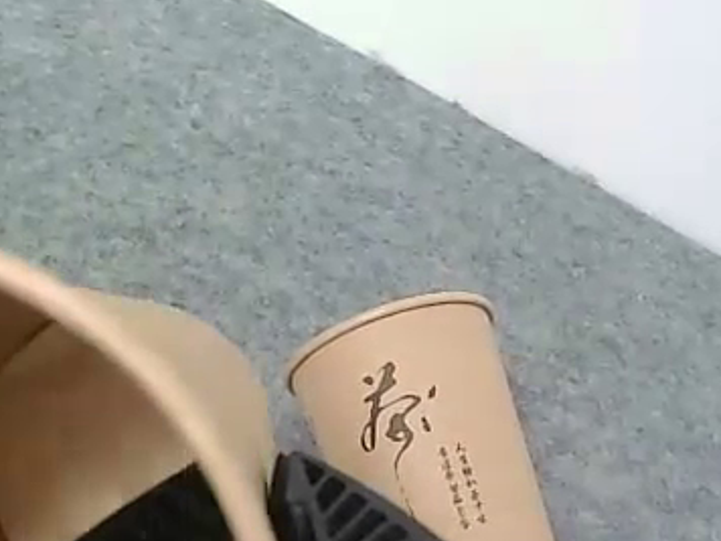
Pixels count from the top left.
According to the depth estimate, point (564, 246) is forty-one centimetres from the camera.
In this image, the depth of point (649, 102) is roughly forty-five centimetres.
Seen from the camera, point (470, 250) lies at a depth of thirty-nine centimetres.
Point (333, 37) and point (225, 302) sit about twenty centimetres from each other.
